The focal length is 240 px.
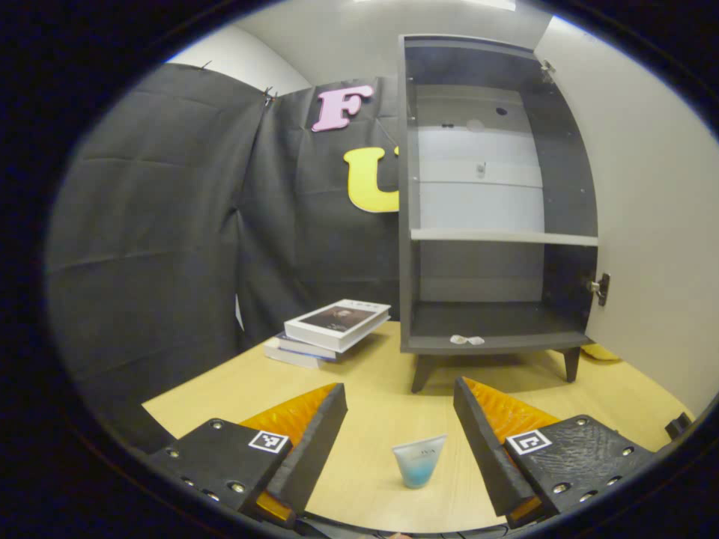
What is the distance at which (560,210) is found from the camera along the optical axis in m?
0.115

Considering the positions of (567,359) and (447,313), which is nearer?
(567,359)

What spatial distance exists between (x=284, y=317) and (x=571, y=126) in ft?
1.156

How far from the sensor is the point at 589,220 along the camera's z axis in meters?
0.082

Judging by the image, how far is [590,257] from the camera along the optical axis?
3.23 inches

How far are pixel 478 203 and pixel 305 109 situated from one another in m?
0.293

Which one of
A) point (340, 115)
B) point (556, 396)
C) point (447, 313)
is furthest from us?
point (340, 115)

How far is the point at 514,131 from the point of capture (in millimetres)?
141

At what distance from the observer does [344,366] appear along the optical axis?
0.510ft

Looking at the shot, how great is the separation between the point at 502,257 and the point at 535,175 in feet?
0.280

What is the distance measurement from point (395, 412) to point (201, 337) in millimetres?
252

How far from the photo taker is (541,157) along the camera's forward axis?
13.1 centimetres

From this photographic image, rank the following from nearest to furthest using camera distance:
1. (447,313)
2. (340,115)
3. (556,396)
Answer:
1. (556,396)
2. (447,313)
3. (340,115)

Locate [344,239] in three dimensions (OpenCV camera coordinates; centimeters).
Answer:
(-1.6, -3.6, 25.3)

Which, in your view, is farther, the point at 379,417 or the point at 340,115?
the point at 340,115

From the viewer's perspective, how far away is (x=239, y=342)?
28.8 centimetres

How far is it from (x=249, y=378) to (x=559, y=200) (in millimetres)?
254

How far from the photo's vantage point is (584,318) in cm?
8.6

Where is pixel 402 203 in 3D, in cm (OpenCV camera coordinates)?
(1.8, -3.3, 10.0)

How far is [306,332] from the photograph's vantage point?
147 millimetres

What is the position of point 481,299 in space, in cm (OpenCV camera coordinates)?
(9.2, 2.6, 16.3)

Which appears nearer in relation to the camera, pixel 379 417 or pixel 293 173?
pixel 379 417

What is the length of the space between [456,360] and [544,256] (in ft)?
0.371
